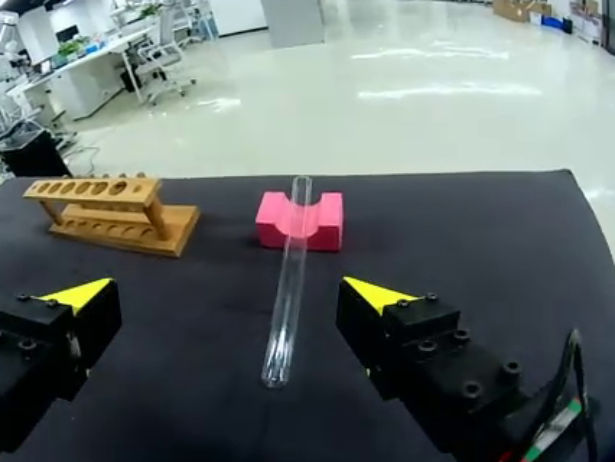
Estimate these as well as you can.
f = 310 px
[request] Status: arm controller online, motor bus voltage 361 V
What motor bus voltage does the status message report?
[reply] The motor bus voltage is reported as 361 V.
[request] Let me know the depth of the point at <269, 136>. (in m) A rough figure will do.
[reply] 2.0 m
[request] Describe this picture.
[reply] Two black grippers with yellow tips face a dark work surface holding a glass tube, a pink block and a wooden rack, with a bright office behind.
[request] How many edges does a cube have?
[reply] A cube has twelve edges.
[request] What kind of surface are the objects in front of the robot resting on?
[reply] They are on a table covered with a dark cloth.
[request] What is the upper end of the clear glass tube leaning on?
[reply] The pink block
